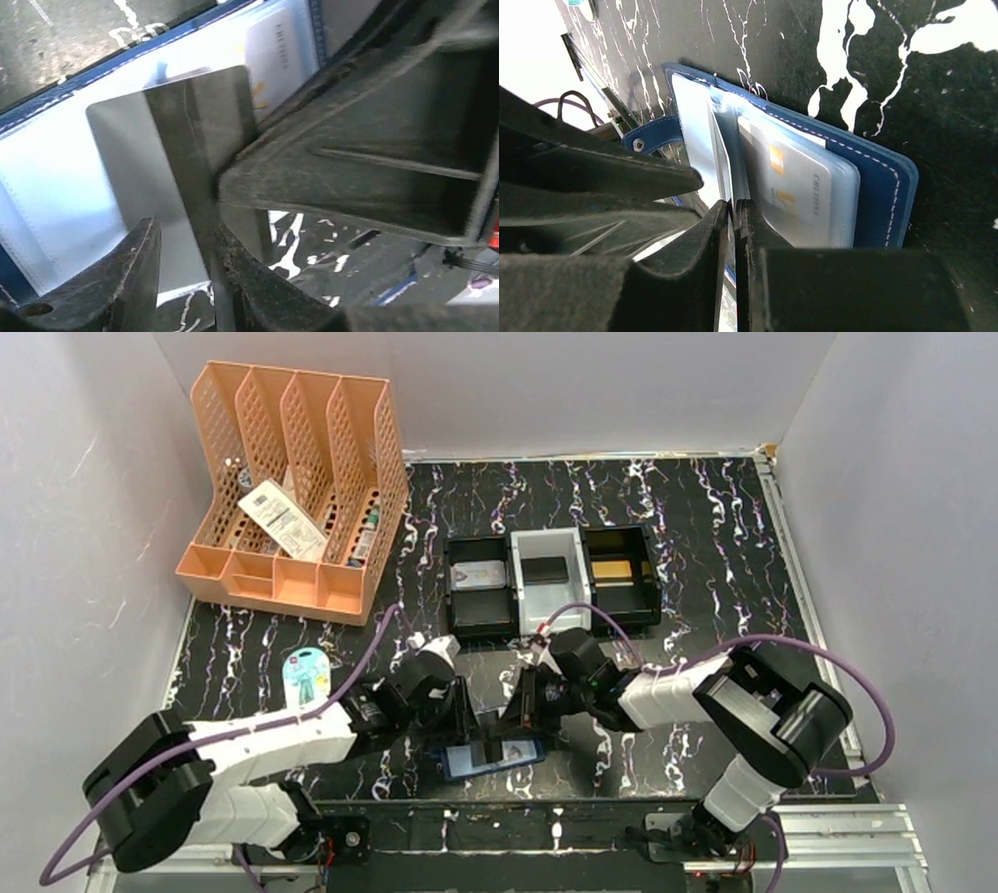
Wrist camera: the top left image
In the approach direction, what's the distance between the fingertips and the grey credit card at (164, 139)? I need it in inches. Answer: 1.0 inches ahead.
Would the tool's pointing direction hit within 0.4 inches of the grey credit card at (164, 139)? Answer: no
